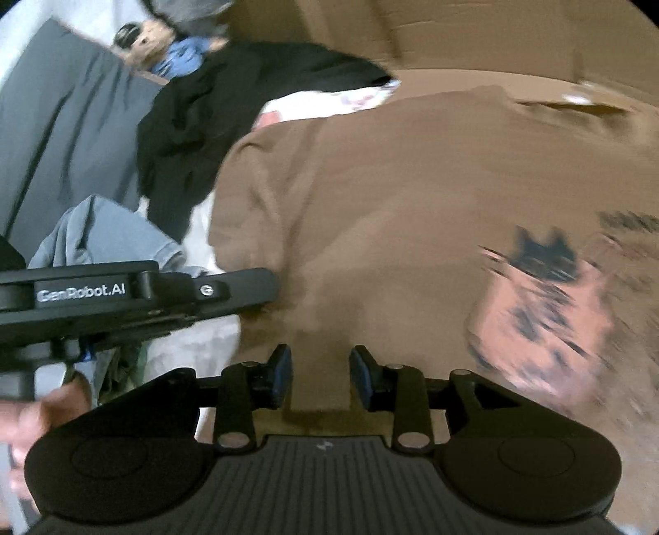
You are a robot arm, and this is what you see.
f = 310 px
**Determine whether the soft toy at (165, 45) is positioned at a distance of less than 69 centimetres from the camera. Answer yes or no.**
Yes

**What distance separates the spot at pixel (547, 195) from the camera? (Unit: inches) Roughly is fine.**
6 inches

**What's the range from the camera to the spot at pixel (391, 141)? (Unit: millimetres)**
246 millimetres

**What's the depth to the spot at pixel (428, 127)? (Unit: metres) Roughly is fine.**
0.24 metres

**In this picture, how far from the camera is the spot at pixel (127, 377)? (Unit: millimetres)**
259 millimetres

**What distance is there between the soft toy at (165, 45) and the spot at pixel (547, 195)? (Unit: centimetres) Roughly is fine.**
66 centimetres

